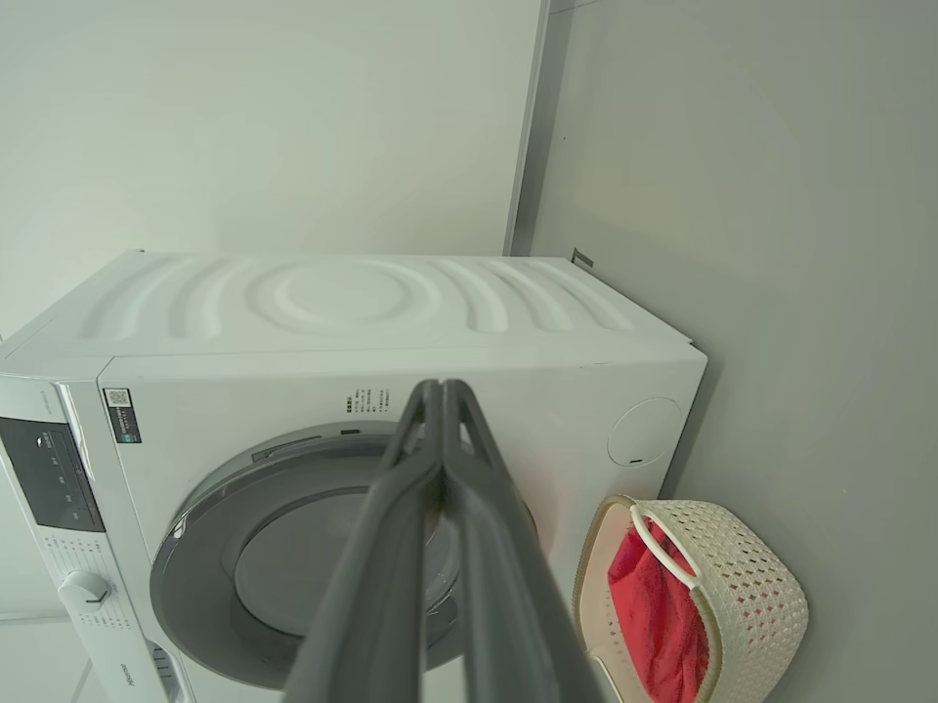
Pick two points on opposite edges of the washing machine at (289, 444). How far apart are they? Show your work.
True size ≈ 79.8 cm
Edges: (34, 535), (653, 316)
Apparent size = √((653 - 34)² + (535 - 316)²) = 657 px
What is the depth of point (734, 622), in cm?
40.5
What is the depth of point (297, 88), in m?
0.856
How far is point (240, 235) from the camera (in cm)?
96.3
